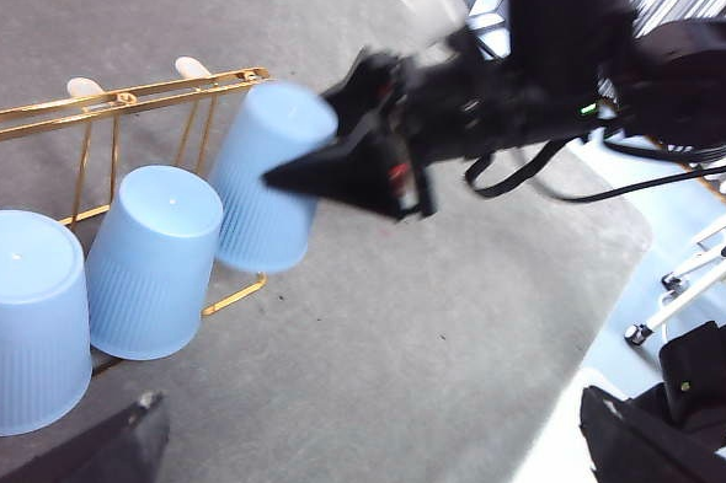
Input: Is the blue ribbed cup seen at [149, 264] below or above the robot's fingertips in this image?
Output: Above.
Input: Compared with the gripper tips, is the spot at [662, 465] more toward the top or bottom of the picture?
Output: Bottom.
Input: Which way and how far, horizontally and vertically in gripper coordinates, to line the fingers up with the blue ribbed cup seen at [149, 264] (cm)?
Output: Left 12.7 centimetres / down 3.5 centimetres.
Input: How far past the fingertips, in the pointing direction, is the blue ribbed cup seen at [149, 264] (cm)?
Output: About 18.9 centimetres.
